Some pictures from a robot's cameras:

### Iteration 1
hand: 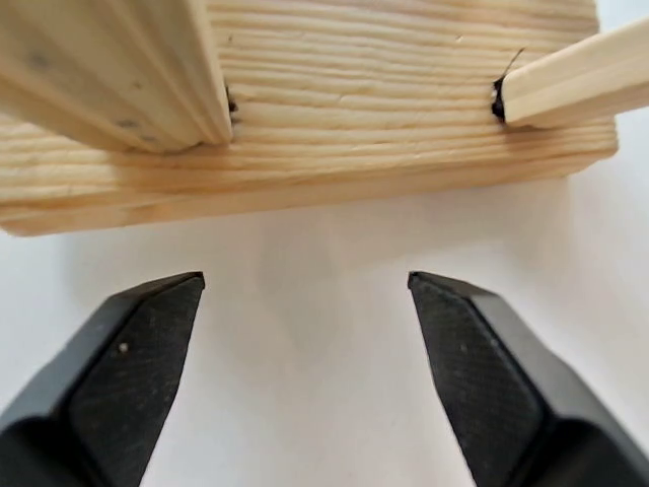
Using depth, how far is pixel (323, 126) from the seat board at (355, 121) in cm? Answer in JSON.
{"answer_cm": 1.1}
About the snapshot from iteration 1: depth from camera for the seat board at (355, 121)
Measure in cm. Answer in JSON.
{"answer_cm": 10.2}

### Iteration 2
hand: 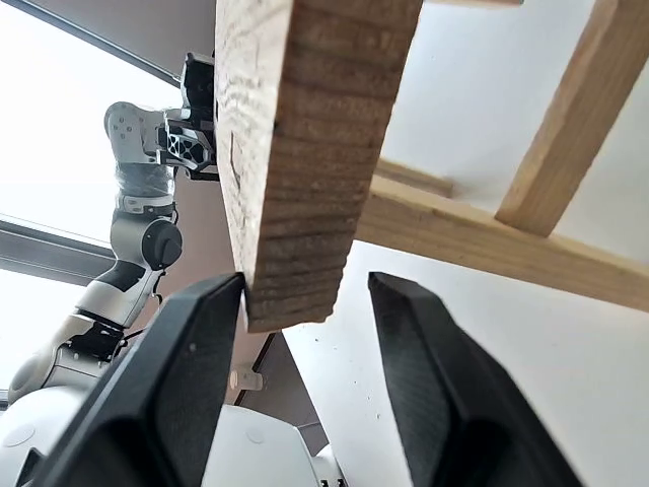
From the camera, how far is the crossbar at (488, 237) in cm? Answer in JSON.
{"answer_cm": 11.4}
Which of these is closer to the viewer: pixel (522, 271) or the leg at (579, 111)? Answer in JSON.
{"answer": "leg at (579, 111)"}
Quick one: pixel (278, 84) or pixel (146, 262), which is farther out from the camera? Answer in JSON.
{"answer": "pixel (146, 262)"}
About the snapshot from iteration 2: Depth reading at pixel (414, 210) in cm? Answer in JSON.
{"answer_cm": 10.3}
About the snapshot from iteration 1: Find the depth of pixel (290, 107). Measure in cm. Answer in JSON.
{"answer_cm": 9.7}
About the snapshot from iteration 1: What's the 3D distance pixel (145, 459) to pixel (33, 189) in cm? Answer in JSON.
{"answer_cm": 7.3}
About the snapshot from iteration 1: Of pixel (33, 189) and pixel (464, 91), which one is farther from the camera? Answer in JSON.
{"answer": "pixel (464, 91)"}
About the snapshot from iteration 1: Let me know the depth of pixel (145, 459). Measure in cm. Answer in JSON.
{"answer_cm": 6.8}
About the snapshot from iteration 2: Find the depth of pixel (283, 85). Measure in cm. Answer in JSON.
{"answer_cm": 6.5}
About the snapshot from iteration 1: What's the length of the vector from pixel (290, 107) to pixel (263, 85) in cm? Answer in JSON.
{"answer_cm": 1.0}
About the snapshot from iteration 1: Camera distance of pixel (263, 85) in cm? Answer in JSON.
{"answer_cm": 9.5}
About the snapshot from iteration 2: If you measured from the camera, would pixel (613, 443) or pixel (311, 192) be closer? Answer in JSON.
{"answer": "pixel (311, 192)"}
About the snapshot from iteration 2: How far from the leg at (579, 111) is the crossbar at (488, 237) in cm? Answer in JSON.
{"answer_cm": 5.0}
